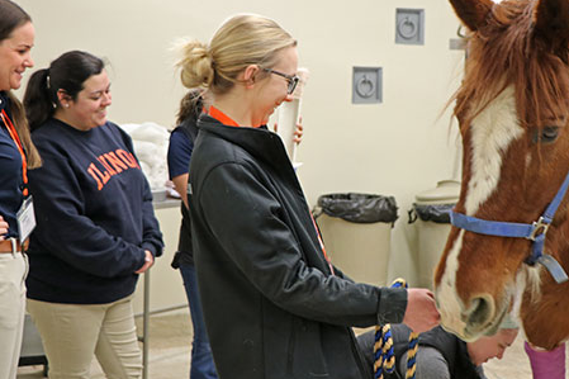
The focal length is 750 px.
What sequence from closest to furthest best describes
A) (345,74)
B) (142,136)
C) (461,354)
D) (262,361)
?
(262,361), (461,354), (142,136), (345,74)

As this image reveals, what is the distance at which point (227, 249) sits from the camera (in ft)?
4.44

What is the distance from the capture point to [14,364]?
2.17m

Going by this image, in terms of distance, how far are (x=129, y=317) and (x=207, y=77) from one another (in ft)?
4.49

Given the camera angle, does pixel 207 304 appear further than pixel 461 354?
No

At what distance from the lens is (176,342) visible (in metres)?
4.41

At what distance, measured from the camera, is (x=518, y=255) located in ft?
4.66

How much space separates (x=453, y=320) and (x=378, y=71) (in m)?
3.96

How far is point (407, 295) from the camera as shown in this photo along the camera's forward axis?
136cm

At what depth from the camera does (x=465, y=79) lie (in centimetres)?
149

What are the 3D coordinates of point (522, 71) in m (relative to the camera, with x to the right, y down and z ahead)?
(0.45, -0.22, 1.38)

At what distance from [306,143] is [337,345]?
3735mm

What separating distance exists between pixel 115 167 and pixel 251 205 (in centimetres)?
140

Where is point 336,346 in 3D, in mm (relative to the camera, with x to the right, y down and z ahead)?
(98, 297, 1411)

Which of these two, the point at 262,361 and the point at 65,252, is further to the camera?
the point at 65,252

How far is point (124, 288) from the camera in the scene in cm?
259

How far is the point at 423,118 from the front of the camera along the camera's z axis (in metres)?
5.28

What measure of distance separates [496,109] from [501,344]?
0.94 m

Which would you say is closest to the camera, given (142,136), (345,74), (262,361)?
(262,361)

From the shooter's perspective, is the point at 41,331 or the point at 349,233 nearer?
the point at 41,331

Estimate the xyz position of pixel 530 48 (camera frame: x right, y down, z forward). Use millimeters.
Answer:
(467, -267, 1394)

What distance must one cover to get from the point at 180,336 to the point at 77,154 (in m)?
2.25

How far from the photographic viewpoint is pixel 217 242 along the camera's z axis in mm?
1420
